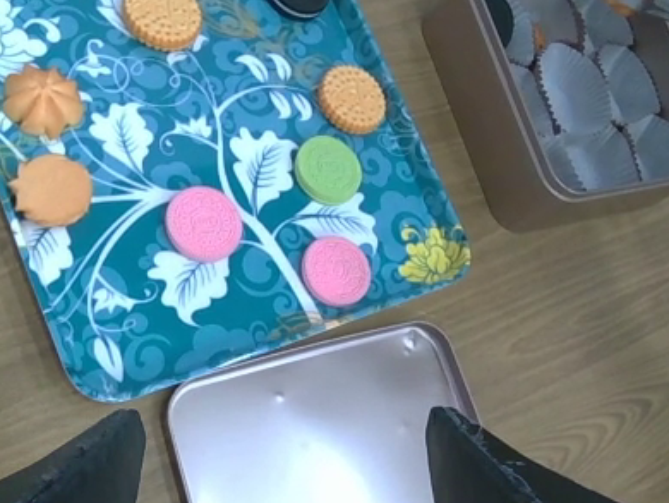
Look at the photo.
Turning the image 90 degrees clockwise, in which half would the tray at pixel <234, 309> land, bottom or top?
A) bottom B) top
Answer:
B
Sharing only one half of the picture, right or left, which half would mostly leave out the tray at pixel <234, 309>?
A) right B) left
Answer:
A
